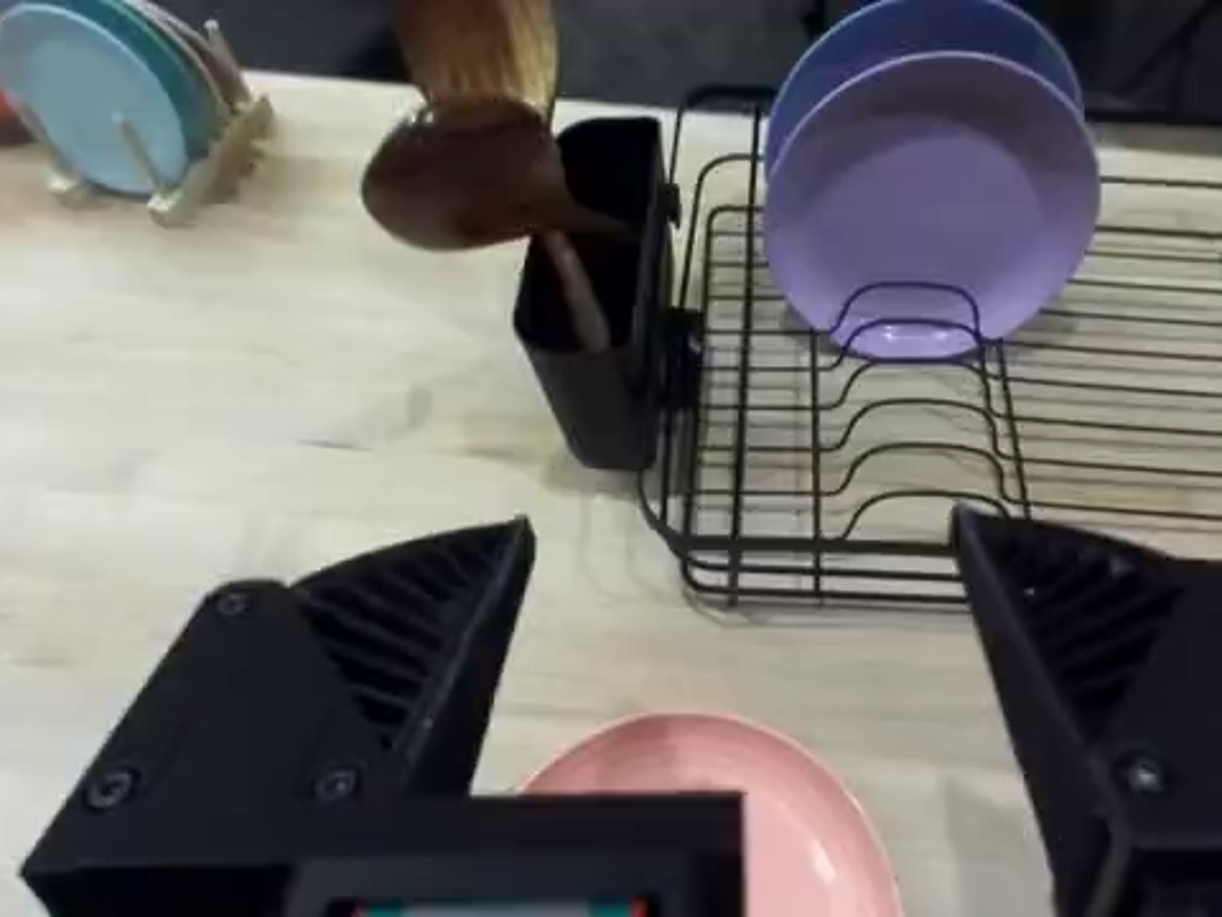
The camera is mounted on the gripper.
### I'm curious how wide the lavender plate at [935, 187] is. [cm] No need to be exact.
17

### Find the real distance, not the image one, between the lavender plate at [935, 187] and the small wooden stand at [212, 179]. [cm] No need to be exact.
46

